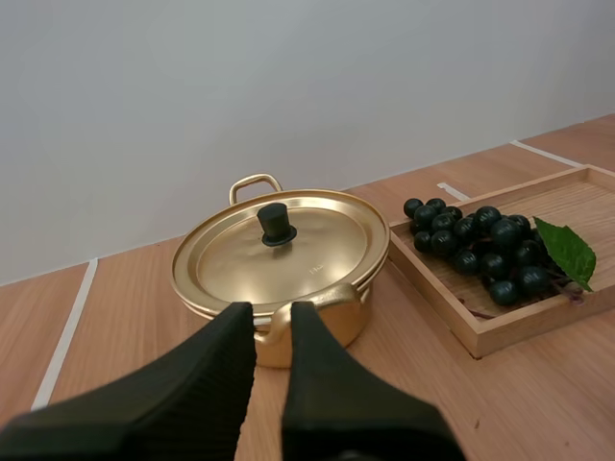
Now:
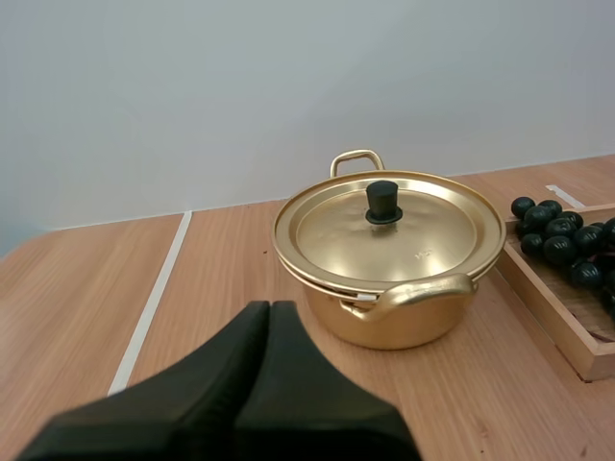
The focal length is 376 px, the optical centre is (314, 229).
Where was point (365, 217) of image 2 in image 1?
[262, 241]
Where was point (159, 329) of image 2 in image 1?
[64, 394]
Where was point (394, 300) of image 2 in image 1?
[284, 319]
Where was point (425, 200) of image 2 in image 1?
[319, 215]
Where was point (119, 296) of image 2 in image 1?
[15, 366]
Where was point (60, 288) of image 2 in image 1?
out of view
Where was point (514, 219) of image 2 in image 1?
[408, 220]
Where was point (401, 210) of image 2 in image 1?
[295, 229]
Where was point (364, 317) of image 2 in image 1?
[264, 340]
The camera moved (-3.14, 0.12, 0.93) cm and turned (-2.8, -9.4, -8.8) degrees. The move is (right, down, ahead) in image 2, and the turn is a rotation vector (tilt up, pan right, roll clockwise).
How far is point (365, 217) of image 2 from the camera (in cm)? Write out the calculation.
In image 1: (262, 241)
Lens distortion: small
Without the rotation = (262, 241) rotated by (2.8, 9.4, 8.8) degrees = (324, 219)
Parallax in x = 324 - 365 = -41 px
Pixels from centre = 324 - 314 = 10 px
Depth = (focal length · move right - pixels from centre · move ahead) / parallax = (376 · (-3.14) - 10 · 0.93) / (-41) = (-1180.64 - 9.3) / (-41) = -1189.94 / (-41) = 29.0 cm
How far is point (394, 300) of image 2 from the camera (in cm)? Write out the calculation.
In image 1: (284, 319)
Lens distortion: small
Without the rotation = (284, 319) rotated by (2.8, 9.4, 8.8) degrees = (334, 299)
Parallax in x = 334 - 394 = -60 px
Pixels from centre = 334 - 314 = 20 px
Depth = (focal length · move right - pixels from centre · move ahead) / parallax = (376 · (-3.14) - 20 · 0.93) / (-60) = (-1180.64 - 18.6) / (-60) = -1199.24 / (-60) = 20.0 cm
